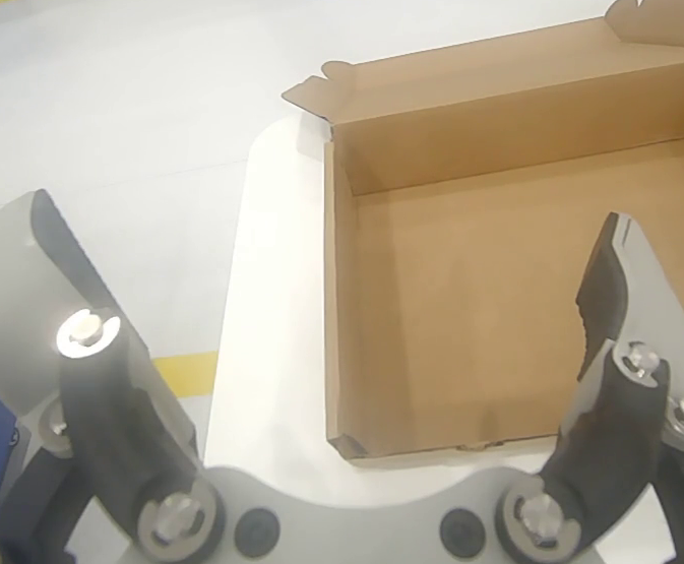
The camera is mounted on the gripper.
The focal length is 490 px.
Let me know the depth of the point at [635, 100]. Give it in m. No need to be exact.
Roughly 0.34 m.
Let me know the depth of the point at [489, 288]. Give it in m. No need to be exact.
Roughly 0.34 m.
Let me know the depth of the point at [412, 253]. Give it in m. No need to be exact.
Roughly 0.37 m.
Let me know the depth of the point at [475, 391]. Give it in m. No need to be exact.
Roughly 0.31 m.
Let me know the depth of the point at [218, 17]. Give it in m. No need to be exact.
Roughly 2.10 m.
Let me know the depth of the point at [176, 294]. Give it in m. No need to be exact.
Roughly 1.39 m.
